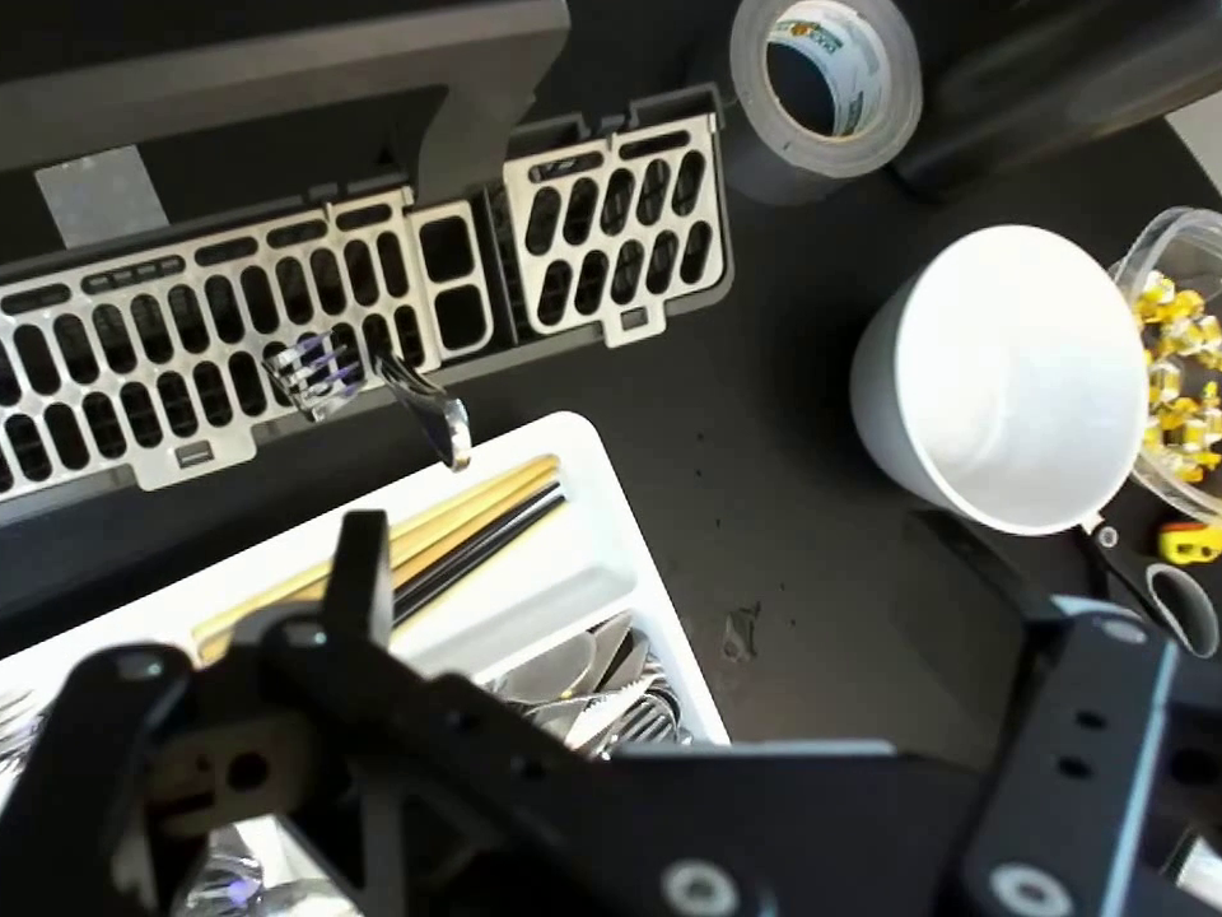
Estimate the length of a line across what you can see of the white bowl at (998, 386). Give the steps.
Real size ≈ 16.1 cm
Opposite edges: (881, 311), (1139, 440)
Apparent size = √((1139 - 881)² + (440 - 311)²) = 288 px
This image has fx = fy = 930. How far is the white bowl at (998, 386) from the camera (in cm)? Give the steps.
Depth = focal length · real size / apparent size = 930 · 16.1 / 288 = 52.0 cm
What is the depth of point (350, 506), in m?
0.426
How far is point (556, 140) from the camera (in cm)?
34.7
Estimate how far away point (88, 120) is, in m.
0.219
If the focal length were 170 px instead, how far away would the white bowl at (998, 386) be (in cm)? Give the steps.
Depth = focal length · real size / apparent size = 170 · 16.1 / 288 = 9.5 cm
